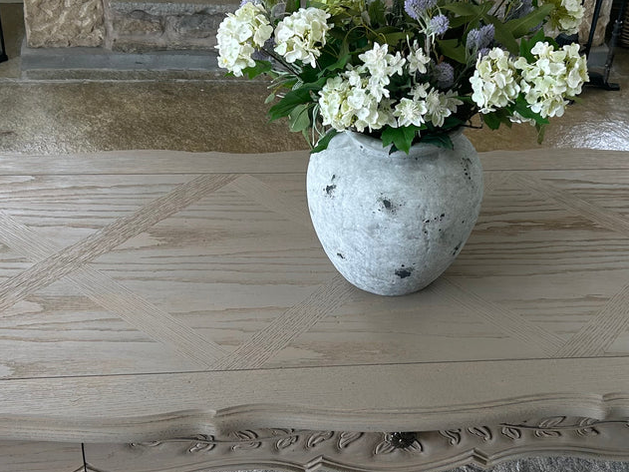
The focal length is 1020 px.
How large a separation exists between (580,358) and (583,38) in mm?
2025

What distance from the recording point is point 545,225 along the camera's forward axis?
1761 mm

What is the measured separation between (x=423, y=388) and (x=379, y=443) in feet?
0.44

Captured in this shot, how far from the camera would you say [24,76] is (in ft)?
10.2

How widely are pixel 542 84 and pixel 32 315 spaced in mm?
810

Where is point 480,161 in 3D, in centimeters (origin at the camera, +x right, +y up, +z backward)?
(29, 13, -174)

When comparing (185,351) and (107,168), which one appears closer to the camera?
(185,351)

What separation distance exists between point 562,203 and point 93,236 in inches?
32.3

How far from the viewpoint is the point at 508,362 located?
1.47 m

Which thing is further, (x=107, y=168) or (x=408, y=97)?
(x=107, y=168)

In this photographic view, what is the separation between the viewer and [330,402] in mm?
1398

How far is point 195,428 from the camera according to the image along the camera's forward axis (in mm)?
1382

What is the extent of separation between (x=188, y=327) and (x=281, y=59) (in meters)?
0.41

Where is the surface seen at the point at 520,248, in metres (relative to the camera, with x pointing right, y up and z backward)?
(0.35, -0.02, -1.70)

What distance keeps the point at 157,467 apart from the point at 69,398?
191 millimetres

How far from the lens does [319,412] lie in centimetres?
139

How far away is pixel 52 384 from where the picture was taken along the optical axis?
141cm

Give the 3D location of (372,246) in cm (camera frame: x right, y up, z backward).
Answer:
(9, -2, -150)

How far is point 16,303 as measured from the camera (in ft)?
5.10

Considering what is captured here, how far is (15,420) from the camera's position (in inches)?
53.9

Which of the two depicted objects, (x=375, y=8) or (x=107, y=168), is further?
(x=107, y=168)
